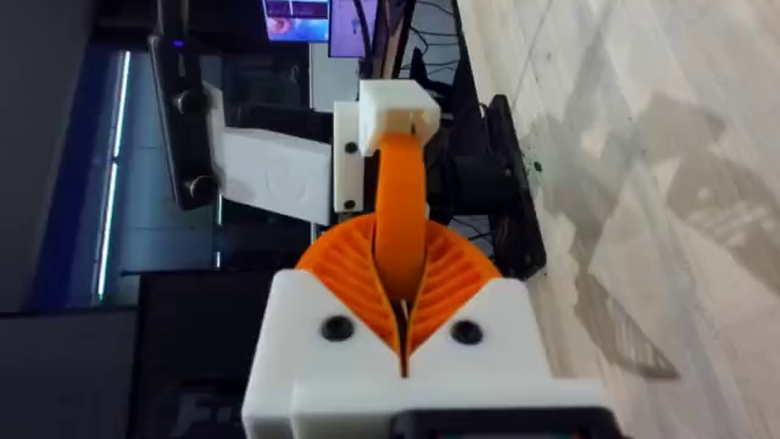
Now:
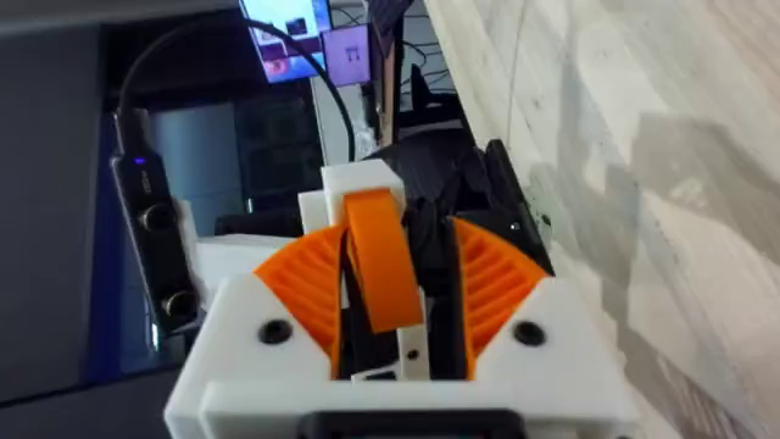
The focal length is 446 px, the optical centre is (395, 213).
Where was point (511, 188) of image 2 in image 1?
[508, 139]
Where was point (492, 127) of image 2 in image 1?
[500, 83]
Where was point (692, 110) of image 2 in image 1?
[695, 46]
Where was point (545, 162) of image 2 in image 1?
[548, 114]
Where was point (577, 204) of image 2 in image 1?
[571, 148]
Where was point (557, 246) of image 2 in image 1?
[544, 192]
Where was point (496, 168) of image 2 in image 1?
[497, 121]
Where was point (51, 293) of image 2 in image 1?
[6, 212]
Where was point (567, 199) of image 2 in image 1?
[563, 144]
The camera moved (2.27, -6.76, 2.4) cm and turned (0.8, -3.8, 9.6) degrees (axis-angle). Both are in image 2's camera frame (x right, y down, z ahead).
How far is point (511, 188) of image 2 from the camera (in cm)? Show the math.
In image 1: (508, 139)
Lens distortion: small
With the camera's turn undone = (508, 139) rotated by (-0.8, 3.8, -9.6) degrees = (526, 123)
Shift in y = 123 − 188 = -65 px
Pixels from centre = 123 − 213 = -90 px
Depth = (focal length × move down − pixels from centre × move ahead) ÷ shift = (446 × (-6.76) − (-90) × 2.4) ÷ (-65) = (-3014.96 − (-216)) ÷ (-65) = -2798.96 ÷ (-65) = 43.1 cm
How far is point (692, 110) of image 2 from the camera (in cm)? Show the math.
In image 1: (695, 46)
Lens distortion: small
With the camera's turn undone = (695, 46) rotated by (-0.8, 3.8, -9.6) degrees = (704, -7)
Shift in y = -7 − 110 = -117 px
Pixels from centre = -7 − 213 = -220 px
Depth = (focal length × move down − pixels from centre × move ahead) ÷ shift = (446 × (-6.76) − (-220) × 2.4) ÷ (-117) = (-3014.96 − (-528)) ÷ (-117) = -2486.96 ÷ (-117) = 21.3 cm
